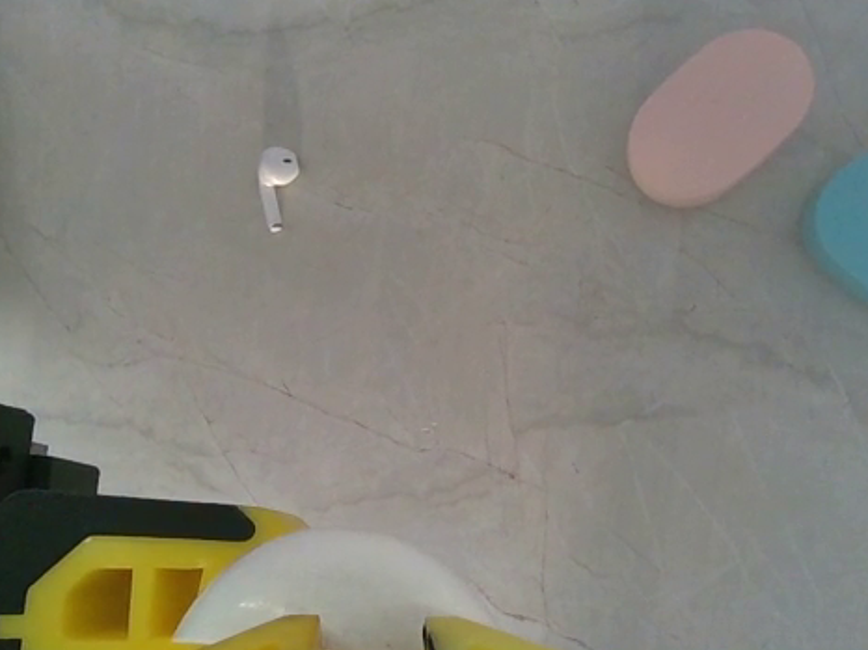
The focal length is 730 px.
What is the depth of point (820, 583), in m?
0.248
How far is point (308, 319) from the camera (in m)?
0.302
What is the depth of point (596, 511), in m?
0.269
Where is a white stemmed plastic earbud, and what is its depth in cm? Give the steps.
Location: (278, 162)
Edges: (279, 148), (279, 231)
Size in pixels = 231 - 148 = 83 px
Actual size ≈ 3.3 cm
Distance from the camera = focal length * actual size / size in pixels = 730 * 3.3 / 83 = 29.0 cm
